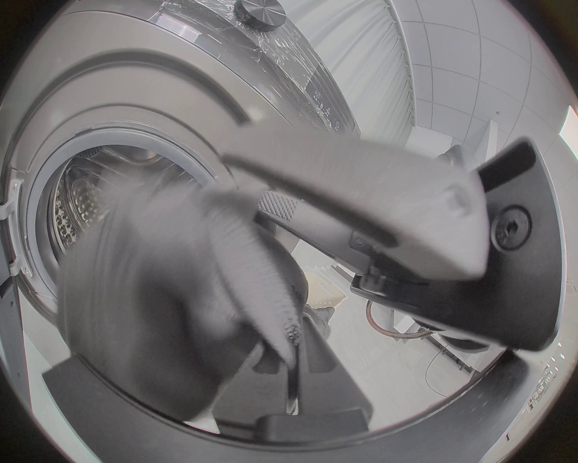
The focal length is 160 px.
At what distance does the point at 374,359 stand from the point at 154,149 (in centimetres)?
147.4

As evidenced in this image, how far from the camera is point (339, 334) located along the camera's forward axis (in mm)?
970

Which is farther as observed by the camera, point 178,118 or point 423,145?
point 423,145

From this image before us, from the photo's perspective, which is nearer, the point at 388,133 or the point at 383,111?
the point at 383,111

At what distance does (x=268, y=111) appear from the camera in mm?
159

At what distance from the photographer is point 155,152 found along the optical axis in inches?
4.54

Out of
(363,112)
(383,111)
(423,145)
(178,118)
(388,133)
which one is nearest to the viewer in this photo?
(178,118)

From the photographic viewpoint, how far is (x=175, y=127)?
12.0 centimetres

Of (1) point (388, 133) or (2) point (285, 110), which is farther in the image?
(1) point (388, 133)

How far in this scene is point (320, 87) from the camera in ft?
0.574

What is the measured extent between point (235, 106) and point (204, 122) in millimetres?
38

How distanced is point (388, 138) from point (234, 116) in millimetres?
2079

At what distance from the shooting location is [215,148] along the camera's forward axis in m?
0.157

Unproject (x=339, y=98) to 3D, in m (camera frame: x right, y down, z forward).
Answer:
(0.085, -0.225, 0.209)

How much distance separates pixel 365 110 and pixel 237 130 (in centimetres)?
141.4

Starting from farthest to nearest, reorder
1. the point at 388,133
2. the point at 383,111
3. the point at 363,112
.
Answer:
the point at 388,133, the point at 383,111, the point at 363,112

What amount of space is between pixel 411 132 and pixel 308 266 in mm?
2844

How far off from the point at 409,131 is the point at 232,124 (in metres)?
3.093

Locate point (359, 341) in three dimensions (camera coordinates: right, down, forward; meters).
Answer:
(0.546, 0.864, 0.994)

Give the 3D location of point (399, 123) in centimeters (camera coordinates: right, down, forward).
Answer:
(144.3, -139.5, 152.1)

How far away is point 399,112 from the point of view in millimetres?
1399

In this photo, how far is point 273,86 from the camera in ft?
0.466

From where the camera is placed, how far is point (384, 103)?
3.669 feet
